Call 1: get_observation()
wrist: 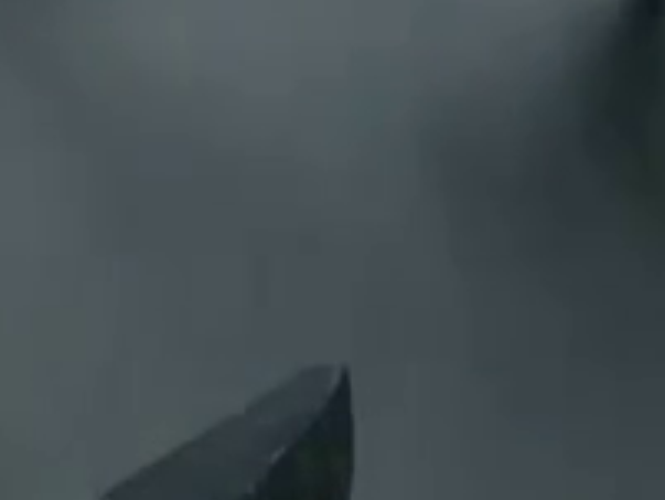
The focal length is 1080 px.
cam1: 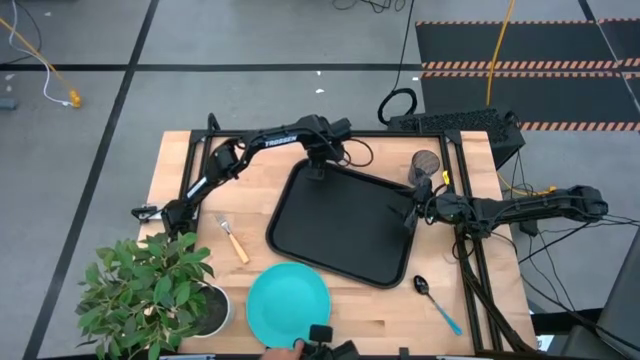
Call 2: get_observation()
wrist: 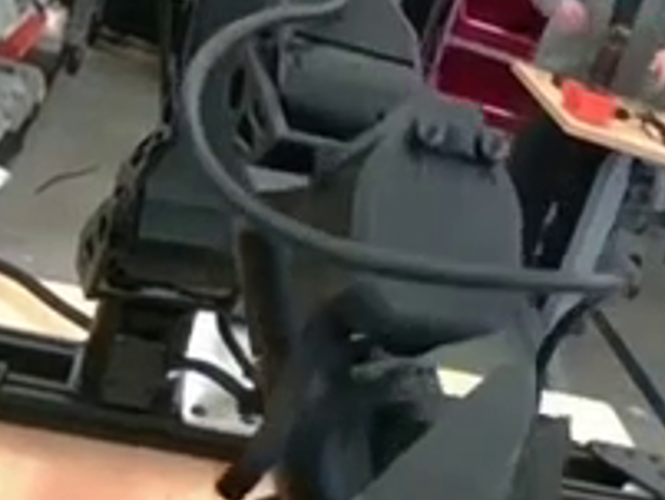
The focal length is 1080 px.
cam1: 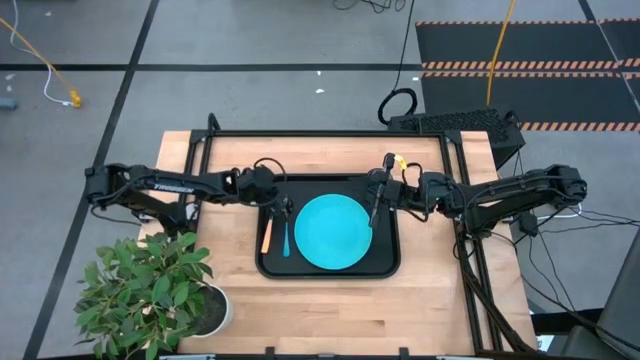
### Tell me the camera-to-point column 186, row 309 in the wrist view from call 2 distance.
approximately 62cm

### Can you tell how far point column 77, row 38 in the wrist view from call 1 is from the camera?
approximately 37cm

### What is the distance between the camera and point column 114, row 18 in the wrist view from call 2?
approximately 400cm

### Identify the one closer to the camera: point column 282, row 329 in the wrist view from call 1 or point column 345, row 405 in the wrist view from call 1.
point column 345, row 405 in the wrist view from call 1

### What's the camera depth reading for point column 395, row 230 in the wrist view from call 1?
approximately 27cm

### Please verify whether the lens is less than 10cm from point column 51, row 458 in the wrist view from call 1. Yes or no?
no

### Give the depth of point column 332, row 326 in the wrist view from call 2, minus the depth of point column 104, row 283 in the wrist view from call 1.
9cm

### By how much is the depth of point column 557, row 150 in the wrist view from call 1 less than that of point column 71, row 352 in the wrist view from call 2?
38cm

